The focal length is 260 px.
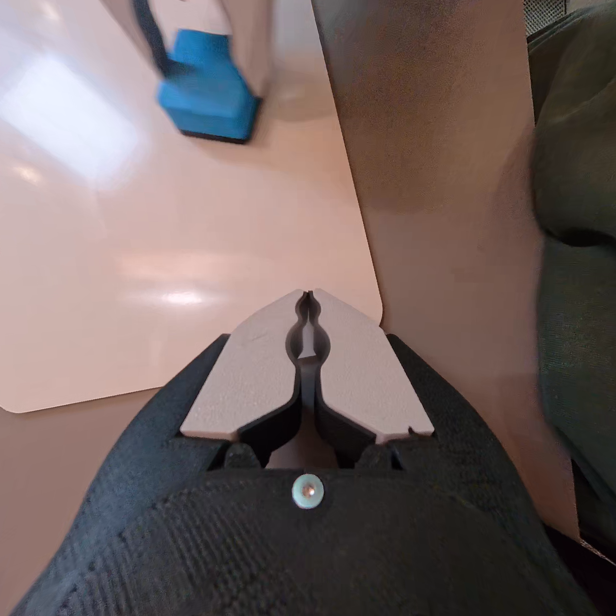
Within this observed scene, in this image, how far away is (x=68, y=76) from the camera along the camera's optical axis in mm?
181

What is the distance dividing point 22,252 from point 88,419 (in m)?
0.112

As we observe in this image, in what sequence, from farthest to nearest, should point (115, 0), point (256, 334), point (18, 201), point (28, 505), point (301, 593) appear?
point (18, 201)
point (28, 505)
point (115, 0)
point (256, 334)
point (301, 593)

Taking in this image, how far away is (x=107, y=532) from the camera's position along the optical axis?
4.7 cm

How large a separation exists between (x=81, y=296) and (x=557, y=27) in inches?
13.41

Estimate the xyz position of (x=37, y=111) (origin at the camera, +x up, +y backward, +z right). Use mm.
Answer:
(131, -179, -180)

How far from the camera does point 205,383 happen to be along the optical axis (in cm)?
7.7

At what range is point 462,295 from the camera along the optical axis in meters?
0.143

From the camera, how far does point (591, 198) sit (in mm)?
119

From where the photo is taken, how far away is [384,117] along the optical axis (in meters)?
0.161

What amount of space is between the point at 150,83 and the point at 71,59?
0.201ft

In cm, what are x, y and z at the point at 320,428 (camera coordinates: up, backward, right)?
(-3.5, -7.5, 0.4)

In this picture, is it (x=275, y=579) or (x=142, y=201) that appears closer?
(x=275, y=579)

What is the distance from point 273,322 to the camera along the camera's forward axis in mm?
102

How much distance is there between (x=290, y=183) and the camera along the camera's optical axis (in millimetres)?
159

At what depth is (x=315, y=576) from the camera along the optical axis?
0.040m

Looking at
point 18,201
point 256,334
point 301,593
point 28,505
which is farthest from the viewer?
point 18,201

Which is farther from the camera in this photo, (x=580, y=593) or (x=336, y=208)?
(x=336, y=208)

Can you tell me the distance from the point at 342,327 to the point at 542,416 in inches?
4.75

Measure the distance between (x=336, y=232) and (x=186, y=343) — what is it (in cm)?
10.7

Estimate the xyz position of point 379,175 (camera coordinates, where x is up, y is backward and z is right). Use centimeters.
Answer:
(7.8, -15.6, 4.2)

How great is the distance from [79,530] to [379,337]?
8.7cm
